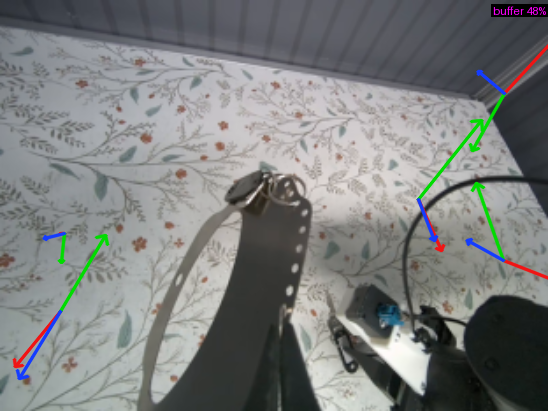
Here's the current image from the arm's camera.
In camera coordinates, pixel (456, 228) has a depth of 0.43 metres.
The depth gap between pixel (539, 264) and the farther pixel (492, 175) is 0.07 metres.
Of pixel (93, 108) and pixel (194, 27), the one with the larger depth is pixel (194, 27).
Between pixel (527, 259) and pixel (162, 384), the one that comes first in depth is pixel (162, 384).
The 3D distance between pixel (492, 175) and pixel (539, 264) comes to 0.19 metres.
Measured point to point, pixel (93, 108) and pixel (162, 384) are 0.36 metres apart.
